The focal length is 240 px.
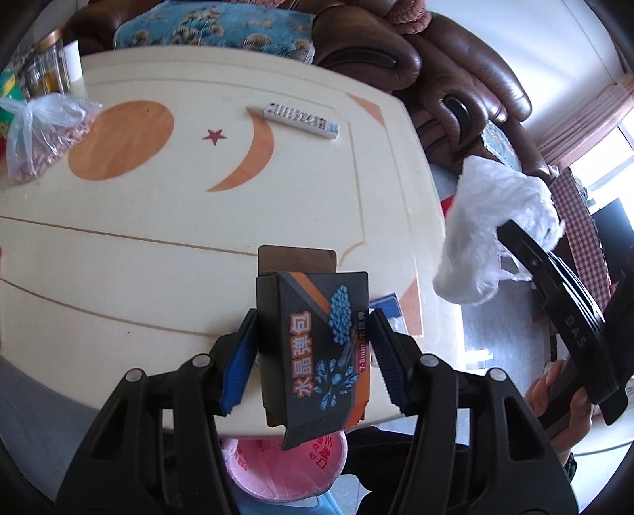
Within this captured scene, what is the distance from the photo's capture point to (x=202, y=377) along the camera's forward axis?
67 mm

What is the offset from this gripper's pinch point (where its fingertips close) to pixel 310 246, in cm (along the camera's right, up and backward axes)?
(-0.9, 4.7, -19.4)

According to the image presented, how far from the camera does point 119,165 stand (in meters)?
0.25

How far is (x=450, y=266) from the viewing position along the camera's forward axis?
13.5 centimetres

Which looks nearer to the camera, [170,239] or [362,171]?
[170,239]

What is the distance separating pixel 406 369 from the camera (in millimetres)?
74

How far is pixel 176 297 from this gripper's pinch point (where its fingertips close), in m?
0.19

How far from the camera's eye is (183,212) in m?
0.27

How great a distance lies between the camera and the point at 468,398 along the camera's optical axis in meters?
0.06

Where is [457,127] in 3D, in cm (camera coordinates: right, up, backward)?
(78.9, 71.4, -106.6)

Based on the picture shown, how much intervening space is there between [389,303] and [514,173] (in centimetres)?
23.6

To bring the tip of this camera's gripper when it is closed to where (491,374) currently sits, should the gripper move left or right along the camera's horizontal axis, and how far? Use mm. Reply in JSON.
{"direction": "right", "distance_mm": 62}

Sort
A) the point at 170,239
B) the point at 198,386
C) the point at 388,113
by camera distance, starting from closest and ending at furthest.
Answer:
the point at 198,386 < the point at 170,239 < the point at 388,113

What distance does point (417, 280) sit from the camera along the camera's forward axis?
0.38 meters

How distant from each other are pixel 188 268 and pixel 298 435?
0.743 feet

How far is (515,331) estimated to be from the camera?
48.92 inches

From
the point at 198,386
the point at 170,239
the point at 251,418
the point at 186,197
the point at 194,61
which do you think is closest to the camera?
the point at 198,386

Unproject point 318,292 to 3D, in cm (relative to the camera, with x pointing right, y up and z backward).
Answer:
(0.0, -1.6, -10.3)

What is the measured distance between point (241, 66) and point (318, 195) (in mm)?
398

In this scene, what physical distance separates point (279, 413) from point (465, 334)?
4.135ft

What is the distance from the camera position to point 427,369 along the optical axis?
7.1 centimetres

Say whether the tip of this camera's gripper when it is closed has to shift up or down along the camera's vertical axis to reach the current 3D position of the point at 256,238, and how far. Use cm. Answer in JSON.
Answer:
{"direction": "up", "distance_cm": 5.5}

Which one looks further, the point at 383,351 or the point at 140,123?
the point at 140,123

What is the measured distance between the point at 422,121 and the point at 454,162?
40.0cm

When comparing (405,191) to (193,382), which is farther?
(405,191)

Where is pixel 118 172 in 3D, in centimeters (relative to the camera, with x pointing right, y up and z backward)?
(-28.8, 11.9, -25.0)

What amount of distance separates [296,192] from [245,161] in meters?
0.09
